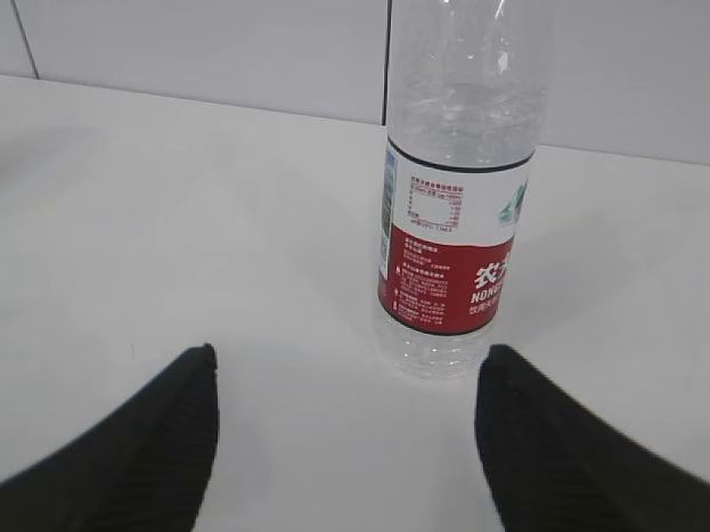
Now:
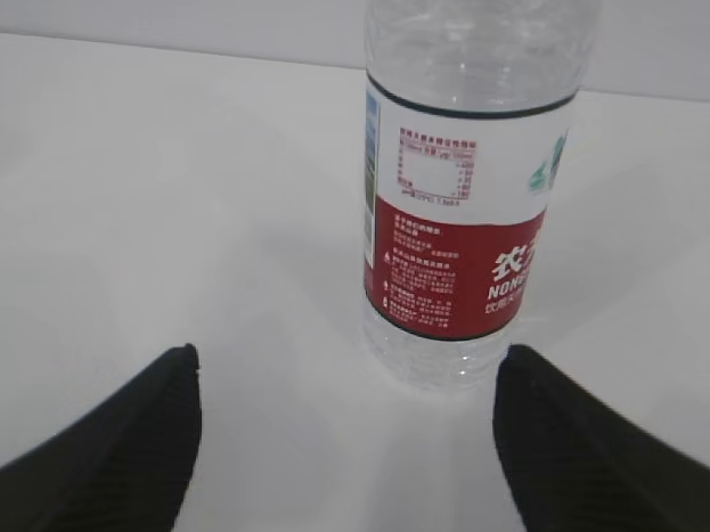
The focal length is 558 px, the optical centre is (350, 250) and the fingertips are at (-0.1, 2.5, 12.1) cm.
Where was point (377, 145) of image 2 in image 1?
[394, 187]
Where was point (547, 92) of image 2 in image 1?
[511, 156]
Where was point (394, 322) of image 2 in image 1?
[401, 321]
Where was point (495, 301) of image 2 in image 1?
[476, 304]
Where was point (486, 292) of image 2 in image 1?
[469, 297]
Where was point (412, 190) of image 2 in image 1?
[418, 220]
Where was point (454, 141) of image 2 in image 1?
[448, 186]
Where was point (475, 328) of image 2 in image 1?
[462, 325]
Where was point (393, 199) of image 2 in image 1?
[404, 226]
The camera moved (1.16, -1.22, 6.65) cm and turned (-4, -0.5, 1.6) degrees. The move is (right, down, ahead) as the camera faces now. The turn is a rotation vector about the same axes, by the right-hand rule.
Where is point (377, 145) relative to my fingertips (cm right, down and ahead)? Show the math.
Match in image 1: (394, 187)
Lens distortion: small
Corrected for the turn = (394, 187) rotated by (4, 0.5, -1.6) degrees = (397, 146)
Parallax in x = 397 - 377 = 20 px
Pixels from centre = 397 - 350 = 47 px
Depth = (focal length · move right - pixels from centre · move ahead) / parallax = (558 · 1.16 - 47 · 6.65) / 20 = (647.28 - 312.55) / 20 = 334.73 / 20 = 16.7 cm
Right of the camera = (x - centre x) · depth / focal length = (377 - 350) · 16.7 / 558 = 0.8 cm
Down from the camera = (y - centre y) · depth / focal length = (145 - 250) · 16.7 / 558 = -3.1 cm
Offset = (right, down, depth) - fingertips = (0.8, -3.1, 16.7) - (-0.1, 2.5, 12.1) = (0.9, -5.6, 4.6) cm
Between the fingers? no
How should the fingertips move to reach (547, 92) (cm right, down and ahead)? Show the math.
Match in image 1: (511, 156)
Lens distortion: small
Corrected for the turn = (511, 156) rotated by (4, 0.5, -1.6) degrees = (515, 110)
Parallax in x = 515 - 547 = -32 px
Pixels from centre = 515 - 350 = 165 px
Depth = (focal length · move right - pixels from centre · move ahead) / parallax = (558 · 1.16 - 165 · 6.65) / (-32) = (647.28 - 1097.25) / (-32) = -449.97 / (-32) = 14.1 cm
Right of the camera = (x - centre x) · depth / focal length = (547 - 350) · 14.1 / 558 = 5.0 cm
Down from the camera = (y - centre y) · depth / focal length = (92 - 250) · 14.1 / 558 = -4.0 cm
Offset = (right, down, depth) - fingertips = (5.0, -4.0, 14.1) - (-0.1, 2.5, 12.1) = (5.1, -6.5, 2.0) cm
Between the fingers? no
